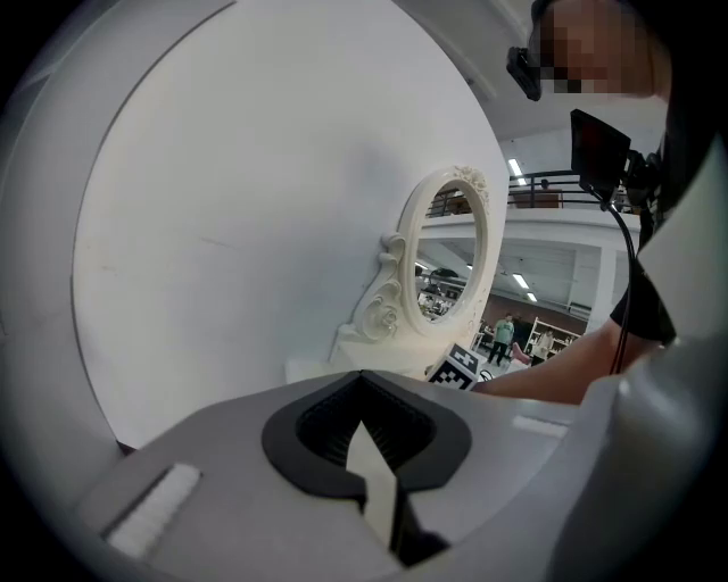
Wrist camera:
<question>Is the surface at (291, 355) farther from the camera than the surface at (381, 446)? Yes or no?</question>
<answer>Yes.</answer>
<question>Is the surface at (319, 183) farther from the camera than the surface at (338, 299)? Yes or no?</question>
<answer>No.</answer>
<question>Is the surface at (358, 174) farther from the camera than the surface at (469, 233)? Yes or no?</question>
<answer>No.</answer>
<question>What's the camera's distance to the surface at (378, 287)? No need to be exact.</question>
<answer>Roughly 0.48 m.</answer>
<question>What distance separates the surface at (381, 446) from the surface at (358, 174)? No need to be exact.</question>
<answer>Somewhere around 0.53 m.</answer>
